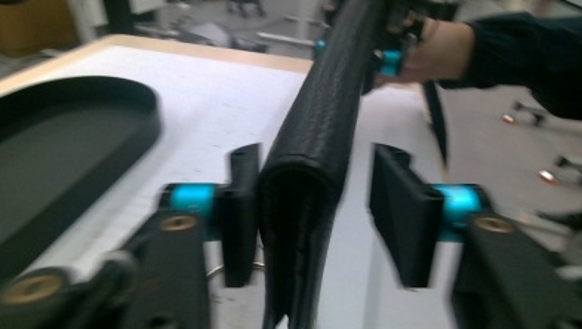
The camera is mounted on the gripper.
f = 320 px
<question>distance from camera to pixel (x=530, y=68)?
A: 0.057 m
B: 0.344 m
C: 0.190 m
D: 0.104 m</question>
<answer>B: 0.344 m</answer>
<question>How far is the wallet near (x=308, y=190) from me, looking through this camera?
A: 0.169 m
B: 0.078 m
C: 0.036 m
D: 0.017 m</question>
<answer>B: 0.078 m</answer>
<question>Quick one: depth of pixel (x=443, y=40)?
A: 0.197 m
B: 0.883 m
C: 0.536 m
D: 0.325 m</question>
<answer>D: 0.325 m</answer>
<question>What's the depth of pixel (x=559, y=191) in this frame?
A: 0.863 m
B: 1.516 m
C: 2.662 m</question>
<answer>B: 1.516 m</answer>
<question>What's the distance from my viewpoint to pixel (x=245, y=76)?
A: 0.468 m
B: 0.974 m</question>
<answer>A: 0.468 m</answer>
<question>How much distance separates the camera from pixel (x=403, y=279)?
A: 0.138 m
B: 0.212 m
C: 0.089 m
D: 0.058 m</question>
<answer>C: 0.089 m</answer>
